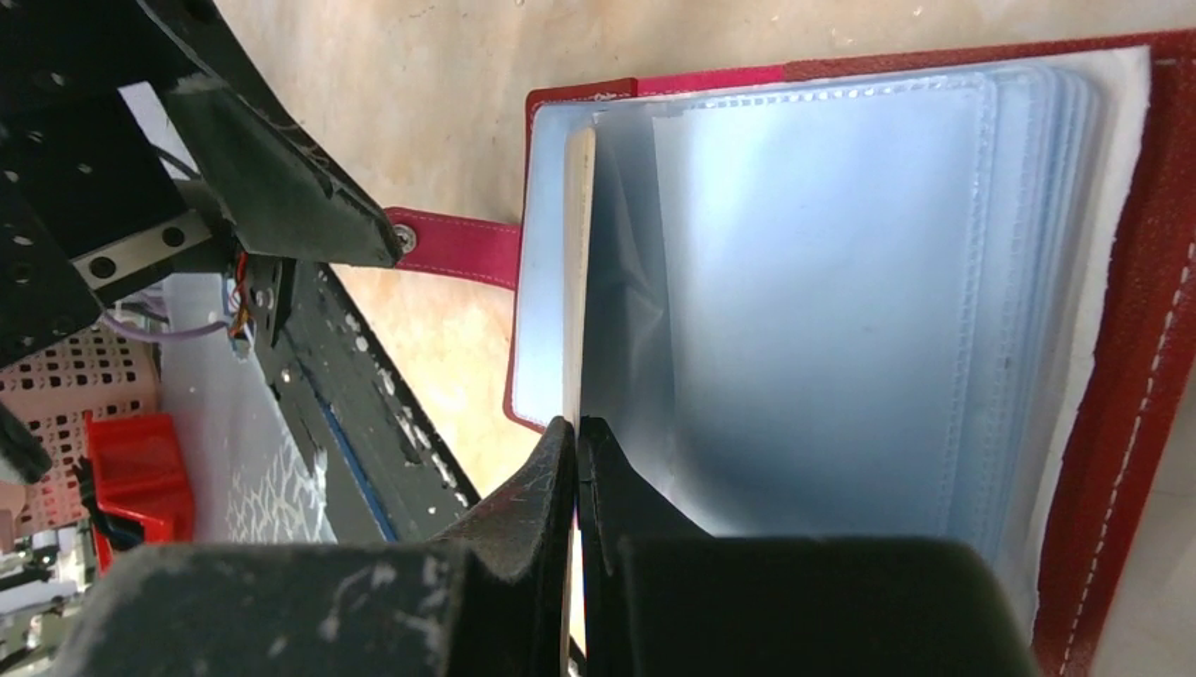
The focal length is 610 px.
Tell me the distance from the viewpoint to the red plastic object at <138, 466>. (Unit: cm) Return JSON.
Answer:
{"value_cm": 64.1}
